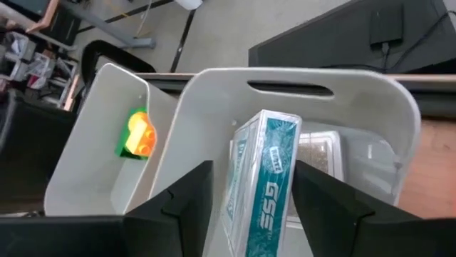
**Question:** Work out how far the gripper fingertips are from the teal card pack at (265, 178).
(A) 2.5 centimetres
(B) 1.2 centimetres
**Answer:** (B) 1.2 centimetres

